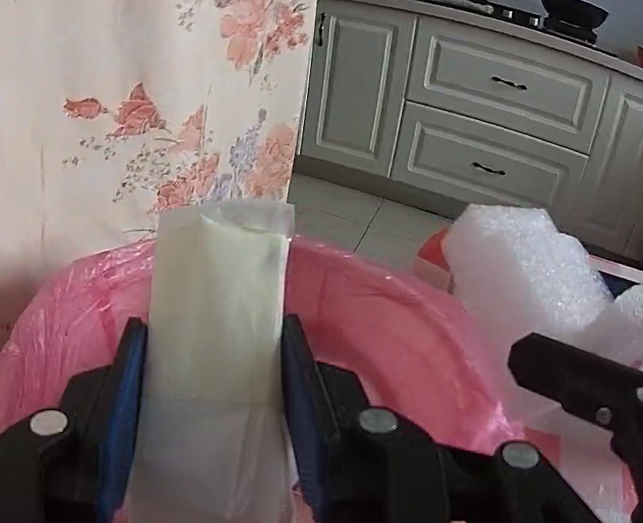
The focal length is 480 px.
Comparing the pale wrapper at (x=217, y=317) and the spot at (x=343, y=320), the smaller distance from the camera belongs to the pale wrapper at (x=217, y=317).
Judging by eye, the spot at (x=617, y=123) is 1.47 metres from the camera.
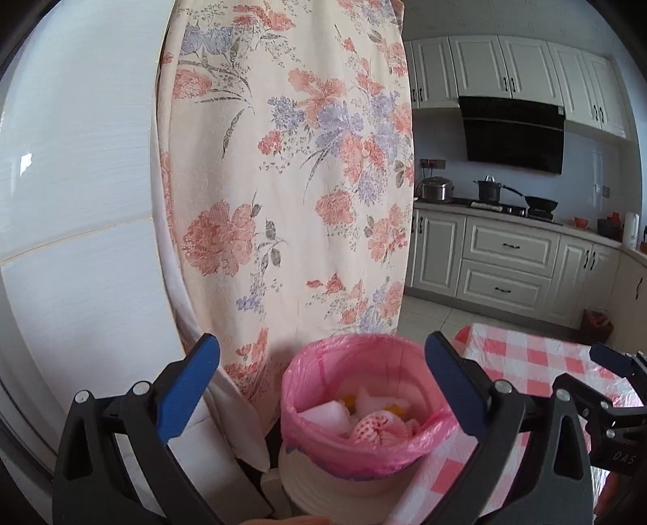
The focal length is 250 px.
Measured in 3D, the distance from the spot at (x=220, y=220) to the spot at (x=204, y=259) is 0.05 metres.
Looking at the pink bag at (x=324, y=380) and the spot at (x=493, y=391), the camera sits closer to the spot at (x=493, y=391).
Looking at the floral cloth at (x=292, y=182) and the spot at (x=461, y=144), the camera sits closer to the floral cloth at (x=292, y=182).
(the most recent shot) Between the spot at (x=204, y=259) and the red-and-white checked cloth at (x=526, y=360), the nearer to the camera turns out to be the spot at (x=204, y=259).
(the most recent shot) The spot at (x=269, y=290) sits 0.39 metres from the camera.
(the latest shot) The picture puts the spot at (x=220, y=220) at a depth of 0.28 metres.
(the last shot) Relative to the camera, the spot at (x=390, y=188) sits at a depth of 0.63 metres.
